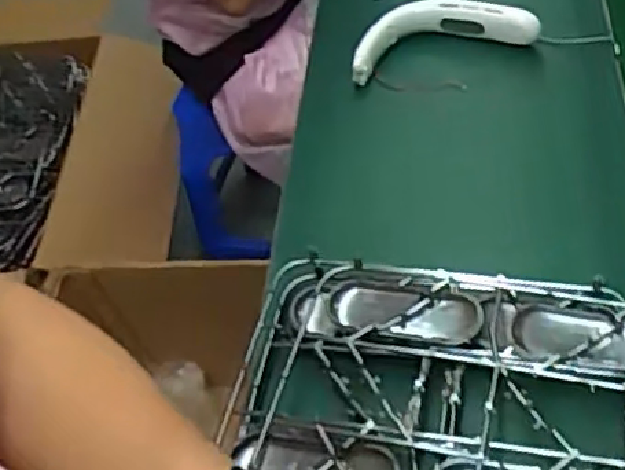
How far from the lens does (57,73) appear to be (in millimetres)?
1643

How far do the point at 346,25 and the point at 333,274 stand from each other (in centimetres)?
48.9

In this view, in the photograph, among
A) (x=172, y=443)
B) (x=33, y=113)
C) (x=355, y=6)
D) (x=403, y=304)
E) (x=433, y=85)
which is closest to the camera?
(x=172, y=443)

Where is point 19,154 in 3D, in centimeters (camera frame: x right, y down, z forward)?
(-51.6, -15.2, 154.7)

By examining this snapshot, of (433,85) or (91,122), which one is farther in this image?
(91,122)

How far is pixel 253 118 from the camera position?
1237 mm

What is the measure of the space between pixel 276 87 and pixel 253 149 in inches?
5.35

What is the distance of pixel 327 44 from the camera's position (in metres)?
1.13

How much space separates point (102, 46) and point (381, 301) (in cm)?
105.0

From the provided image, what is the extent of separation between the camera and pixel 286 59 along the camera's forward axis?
1176 mm

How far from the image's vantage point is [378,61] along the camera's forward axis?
3.286 feet

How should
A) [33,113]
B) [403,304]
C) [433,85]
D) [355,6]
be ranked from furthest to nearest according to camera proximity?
1. [33,113]
2. [355,6]
3. [433,85]
4. [403,304]

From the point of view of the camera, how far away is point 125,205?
1739 millimetres

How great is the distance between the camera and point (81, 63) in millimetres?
1618

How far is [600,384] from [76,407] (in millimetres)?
403

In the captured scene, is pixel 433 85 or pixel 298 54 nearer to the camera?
pixel 433 85

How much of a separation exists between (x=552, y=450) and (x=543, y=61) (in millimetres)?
526

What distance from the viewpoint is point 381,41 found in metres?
0.98

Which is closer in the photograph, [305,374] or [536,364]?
[536,364]

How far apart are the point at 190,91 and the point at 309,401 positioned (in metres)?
0.76

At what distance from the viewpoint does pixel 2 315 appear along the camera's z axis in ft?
1.39

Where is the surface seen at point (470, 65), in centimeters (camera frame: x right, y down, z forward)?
(19.9, -21.5, 99.1)

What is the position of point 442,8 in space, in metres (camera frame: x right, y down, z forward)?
(0.161, -0.282, 0.970)
